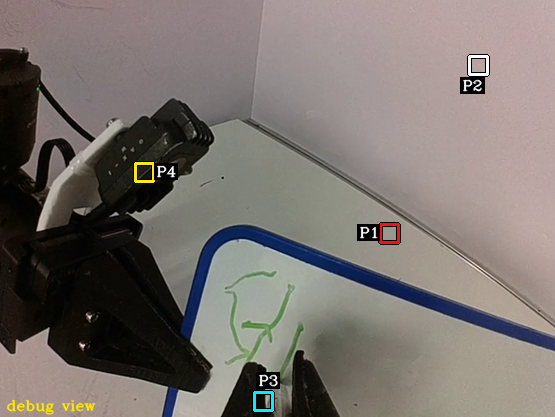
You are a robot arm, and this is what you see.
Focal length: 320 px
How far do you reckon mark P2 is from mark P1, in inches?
10.7
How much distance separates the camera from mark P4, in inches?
4.9
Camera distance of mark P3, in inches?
3.0
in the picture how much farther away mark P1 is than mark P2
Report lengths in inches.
4.4
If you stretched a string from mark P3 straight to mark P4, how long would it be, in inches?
3.8
